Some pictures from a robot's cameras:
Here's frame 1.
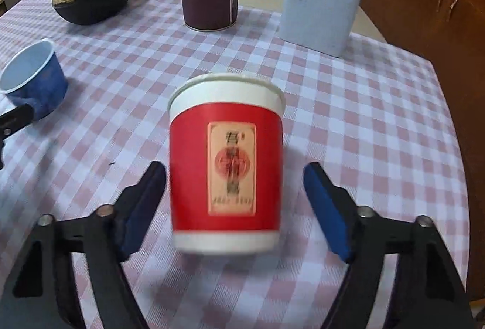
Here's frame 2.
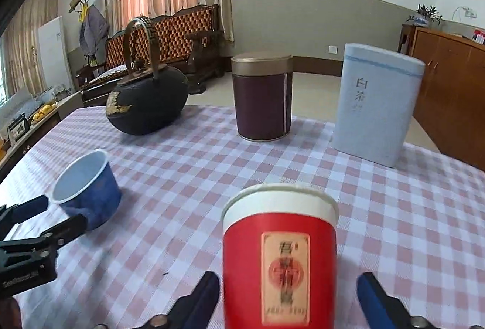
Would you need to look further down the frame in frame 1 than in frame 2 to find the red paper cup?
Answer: No.
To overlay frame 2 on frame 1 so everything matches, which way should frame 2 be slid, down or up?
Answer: Up.
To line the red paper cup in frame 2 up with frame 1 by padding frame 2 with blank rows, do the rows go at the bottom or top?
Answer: Bottom.
